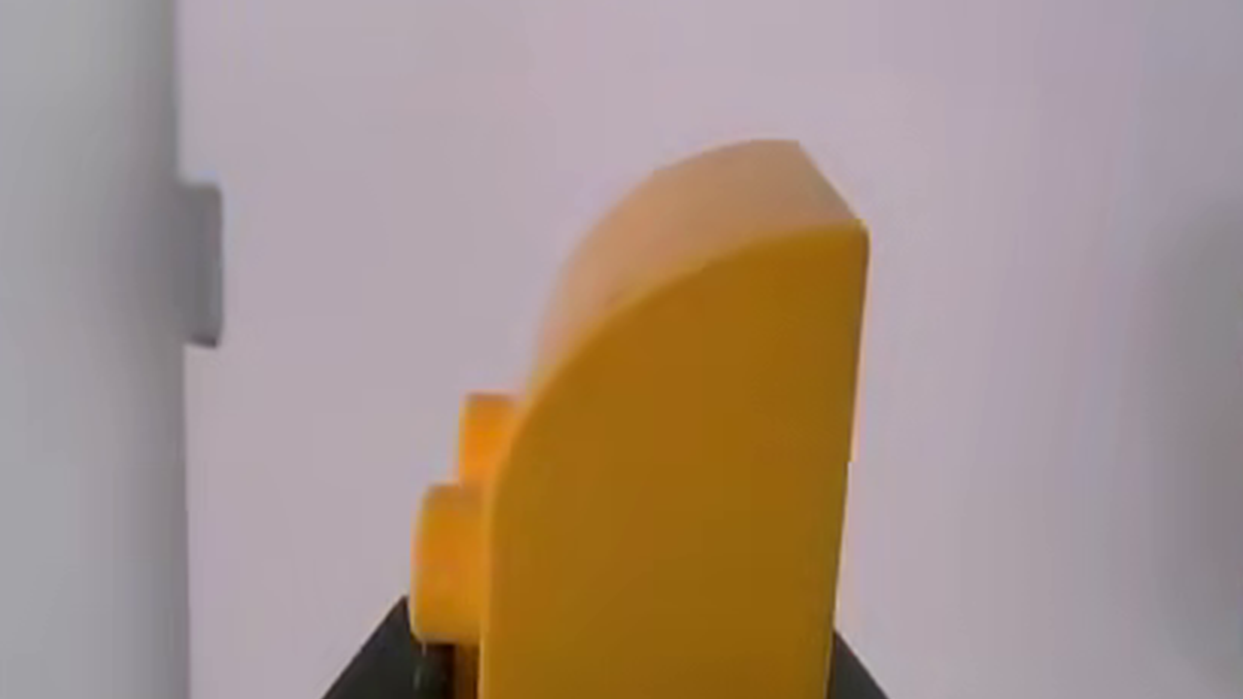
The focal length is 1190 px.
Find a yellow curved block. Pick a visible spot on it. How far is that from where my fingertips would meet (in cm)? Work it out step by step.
Where the fingertips would meet: at (588, 661), depth ~ 9.5 cm
Yellow curved block: at (627, 554), depth ~ 5.9 cm
Forward = object depth - fingertip depth = 5.9 - 9.5 = -3.6 cm
Right of the fingertips ~ 0.2 cm
Down from the fingertips ~ -1.8 cm
Distance = sqrt(forward**2 + right**2 + down**2) = sqrt((-3.6)**2 + 0.2**2 + (-1.8)**2) = 4.0 cm
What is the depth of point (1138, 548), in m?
0.237
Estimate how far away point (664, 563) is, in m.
0.059
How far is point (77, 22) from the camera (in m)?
0.481
